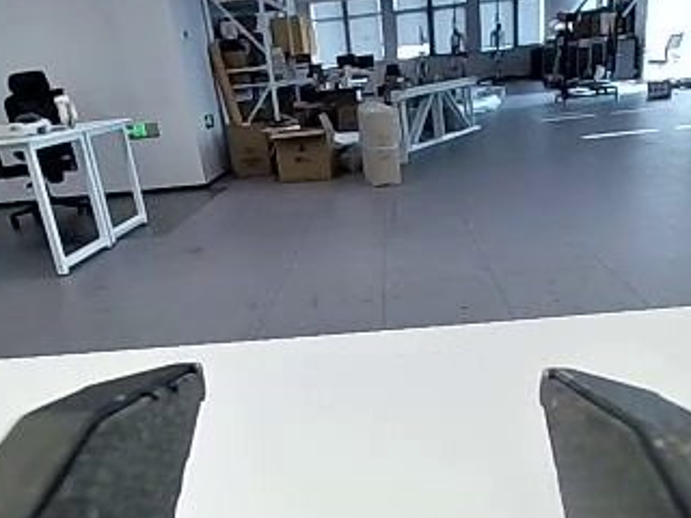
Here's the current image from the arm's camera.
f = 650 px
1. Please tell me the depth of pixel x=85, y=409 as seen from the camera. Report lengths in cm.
7.3 cm
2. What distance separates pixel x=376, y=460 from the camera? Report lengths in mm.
312 mm
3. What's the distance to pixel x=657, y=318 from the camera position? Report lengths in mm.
428 mm
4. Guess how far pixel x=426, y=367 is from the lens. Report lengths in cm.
40.2 cm
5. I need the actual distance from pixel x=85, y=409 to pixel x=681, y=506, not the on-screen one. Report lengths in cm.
6.3 cm
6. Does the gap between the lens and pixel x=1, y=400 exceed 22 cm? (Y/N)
Y
